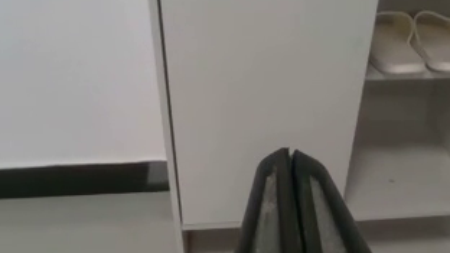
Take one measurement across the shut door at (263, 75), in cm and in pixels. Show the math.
Physical size ≈ 22.0 cm
Endpoints: (168, 75), (364, 75)
Size in pixels = 364 - 168 = 196 px
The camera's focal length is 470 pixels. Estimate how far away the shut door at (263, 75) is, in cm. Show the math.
Distance = focal length × physical size / size in pixels = 470 × 22.0 / 196 = 52.8 cm
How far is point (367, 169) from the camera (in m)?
0.782
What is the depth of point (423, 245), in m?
0.826
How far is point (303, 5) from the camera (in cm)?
47.9
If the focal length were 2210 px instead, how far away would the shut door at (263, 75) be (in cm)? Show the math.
Distance = focal length × physical size / size in pixels = 2210 × 22.0 / 196 = 248.1 cm
